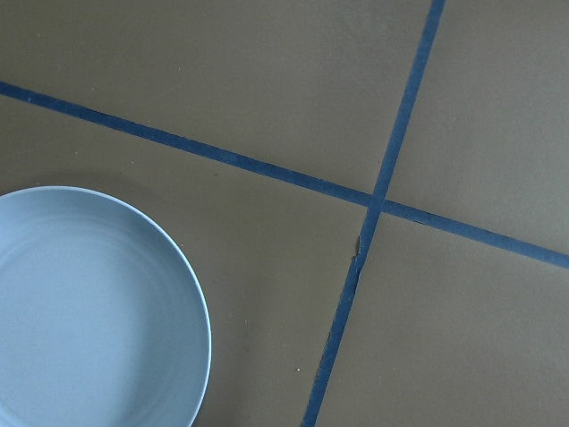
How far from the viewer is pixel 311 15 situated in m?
0.333

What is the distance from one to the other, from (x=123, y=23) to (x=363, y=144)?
0.715 feet

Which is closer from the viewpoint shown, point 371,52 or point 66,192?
point 66,192

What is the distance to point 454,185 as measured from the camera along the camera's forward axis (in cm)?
32.8

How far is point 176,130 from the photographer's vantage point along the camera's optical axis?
0.333 metres

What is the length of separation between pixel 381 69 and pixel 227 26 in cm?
12.9

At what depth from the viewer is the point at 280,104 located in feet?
1.088

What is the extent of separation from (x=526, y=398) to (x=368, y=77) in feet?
0.927

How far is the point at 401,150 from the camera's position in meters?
0.329

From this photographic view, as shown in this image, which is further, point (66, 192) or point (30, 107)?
point (30, 107)

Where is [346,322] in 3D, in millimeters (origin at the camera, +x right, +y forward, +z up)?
(49, 326, -86)

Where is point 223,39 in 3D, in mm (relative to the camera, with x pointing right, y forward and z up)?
(-49, 334, 140)

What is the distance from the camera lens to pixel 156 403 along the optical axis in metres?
0.319

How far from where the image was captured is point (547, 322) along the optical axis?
32.4cm

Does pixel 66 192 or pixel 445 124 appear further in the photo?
pixel 445 124

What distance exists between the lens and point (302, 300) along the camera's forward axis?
327 mm

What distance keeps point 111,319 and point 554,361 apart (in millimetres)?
349

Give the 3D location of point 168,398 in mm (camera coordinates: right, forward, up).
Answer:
(-88, 316, -141)

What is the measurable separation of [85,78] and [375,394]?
343 mm

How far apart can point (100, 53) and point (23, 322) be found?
0.223 m

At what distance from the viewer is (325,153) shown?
1.083ft
